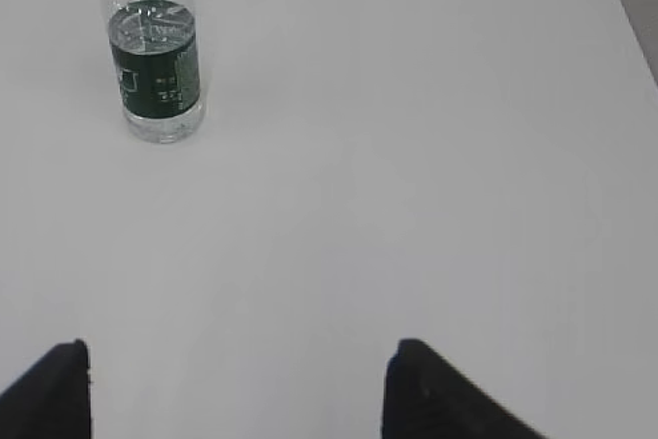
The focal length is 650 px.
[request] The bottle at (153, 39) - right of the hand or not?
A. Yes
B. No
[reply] B
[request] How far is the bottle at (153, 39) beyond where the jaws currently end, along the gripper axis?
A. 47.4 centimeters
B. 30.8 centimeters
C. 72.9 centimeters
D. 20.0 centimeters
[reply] B
